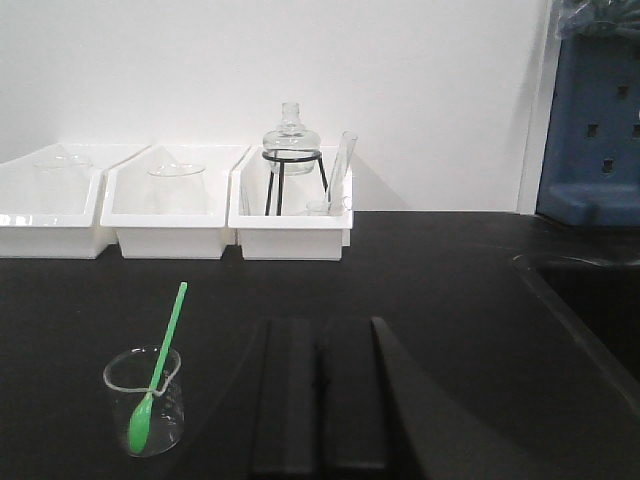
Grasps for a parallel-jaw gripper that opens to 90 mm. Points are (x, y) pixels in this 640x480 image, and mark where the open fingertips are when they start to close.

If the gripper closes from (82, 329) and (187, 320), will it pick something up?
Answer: No

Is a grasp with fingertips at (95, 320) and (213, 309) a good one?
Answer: No

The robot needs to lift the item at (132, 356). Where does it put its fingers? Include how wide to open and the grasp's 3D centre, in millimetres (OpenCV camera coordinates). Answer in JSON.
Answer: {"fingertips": [[100, 383], [201, 375]], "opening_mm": 69, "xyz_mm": [-120, 111, 354]}

